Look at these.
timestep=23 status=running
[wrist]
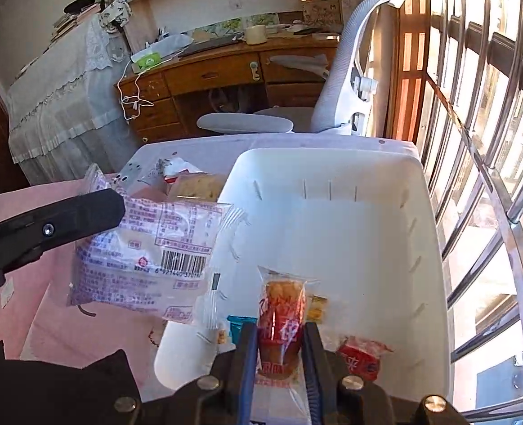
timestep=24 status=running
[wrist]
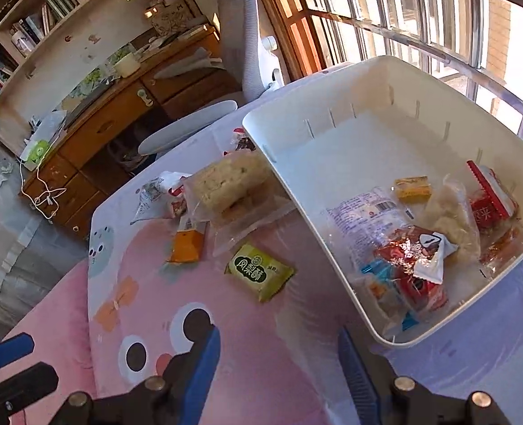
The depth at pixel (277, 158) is 15.6in.
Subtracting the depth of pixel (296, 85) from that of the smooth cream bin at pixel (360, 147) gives -6.2in.
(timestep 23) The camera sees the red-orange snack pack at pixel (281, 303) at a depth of 4.5in.
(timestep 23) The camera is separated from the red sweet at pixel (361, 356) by 8.6in.
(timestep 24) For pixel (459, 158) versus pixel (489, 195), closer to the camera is pixel (489, 195).
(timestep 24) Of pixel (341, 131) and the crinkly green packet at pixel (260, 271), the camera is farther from pixel (341, 131).
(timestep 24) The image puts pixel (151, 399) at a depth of 2.5in.
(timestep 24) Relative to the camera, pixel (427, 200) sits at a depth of 10.6in.
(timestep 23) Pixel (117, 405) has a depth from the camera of 2.3in.
